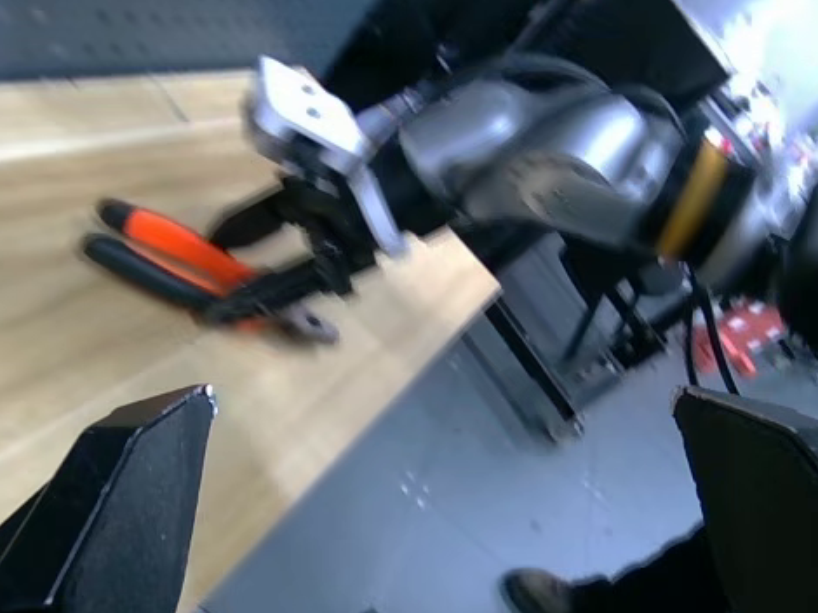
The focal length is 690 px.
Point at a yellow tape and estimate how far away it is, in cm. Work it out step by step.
Pixel: (697, 197)
Edge pixels: (669, 257), (719, 149)
Apparent size = √((719 − 669)² + (257 − 149)²) = 119 px
True size ≈ 5.4 cm
Distance = focal length × true size / apparent size = 690 × 5.4 / 119 = 31.3 cm
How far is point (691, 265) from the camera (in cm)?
34.3
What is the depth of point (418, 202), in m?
0.362
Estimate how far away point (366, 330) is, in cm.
45.5
